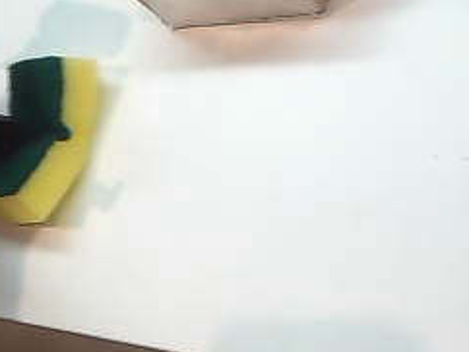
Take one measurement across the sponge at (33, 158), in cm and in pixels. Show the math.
Actual size ≈ 10.3 cm
Endpoints: (11, 221), (68, 59)
Apparent size = √((68 - 11)² + (221 - 59)²) = 172 px
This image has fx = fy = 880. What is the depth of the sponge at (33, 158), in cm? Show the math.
Depth = focal length · actual size / apparent size = 880 · 10.3 / 172 = 52.7 cm
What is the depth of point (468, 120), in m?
0.37
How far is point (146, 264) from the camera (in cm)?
46.6
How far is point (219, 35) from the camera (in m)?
0.47
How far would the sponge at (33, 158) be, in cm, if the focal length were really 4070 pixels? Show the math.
Depth = focal length · actual size / apparent size = 4070 · 10.3 / 172 = 243.7 cm
